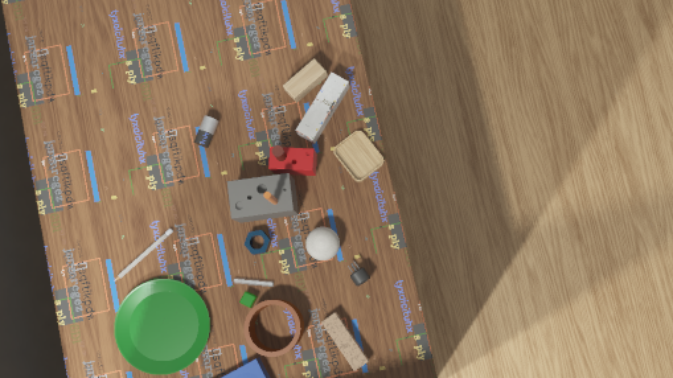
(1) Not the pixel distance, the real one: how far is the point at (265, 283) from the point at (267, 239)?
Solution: approximately 74 millimeters
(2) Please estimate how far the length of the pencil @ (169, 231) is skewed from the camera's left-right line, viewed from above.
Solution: approximately 42 degrees
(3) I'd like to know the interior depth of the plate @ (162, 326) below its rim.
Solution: approximately 10 millimeters
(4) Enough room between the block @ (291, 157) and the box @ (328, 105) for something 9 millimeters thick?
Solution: yes
